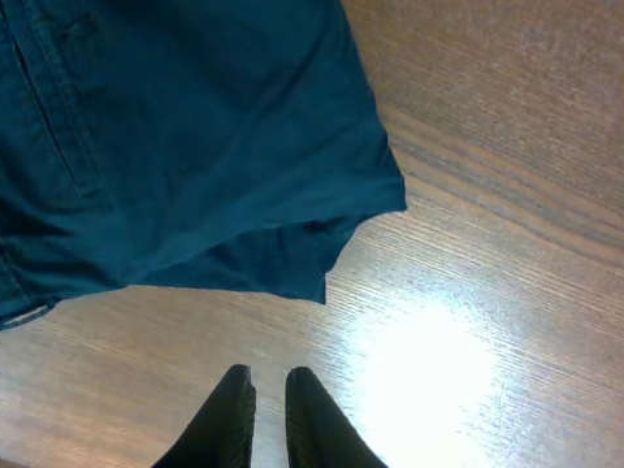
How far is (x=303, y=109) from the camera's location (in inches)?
8.41

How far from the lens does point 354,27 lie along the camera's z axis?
0.211 metres

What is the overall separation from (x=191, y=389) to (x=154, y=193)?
0.466 feet

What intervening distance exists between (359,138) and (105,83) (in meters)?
0.133

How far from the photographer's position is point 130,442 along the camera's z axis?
0.969 ft

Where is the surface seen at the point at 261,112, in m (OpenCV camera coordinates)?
(-0.026, -0.062, 0.212)

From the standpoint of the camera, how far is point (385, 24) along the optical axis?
211 millimetres

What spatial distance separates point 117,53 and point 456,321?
246 millimetres

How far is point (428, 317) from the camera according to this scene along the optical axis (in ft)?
0.883

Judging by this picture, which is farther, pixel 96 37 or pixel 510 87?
pixel 510 87

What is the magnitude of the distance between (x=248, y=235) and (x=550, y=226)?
0.171m

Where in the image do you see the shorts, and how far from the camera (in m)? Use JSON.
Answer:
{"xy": [142, 143], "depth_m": 0.213}

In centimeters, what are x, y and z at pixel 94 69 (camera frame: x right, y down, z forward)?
(-11.0, -8.3, 20.2)

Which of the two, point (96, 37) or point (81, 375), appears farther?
point (81, 375)

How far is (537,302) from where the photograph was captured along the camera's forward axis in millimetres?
269

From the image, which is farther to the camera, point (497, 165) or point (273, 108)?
point (497, 165)

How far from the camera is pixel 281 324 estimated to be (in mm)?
266

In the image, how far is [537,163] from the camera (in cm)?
24.0
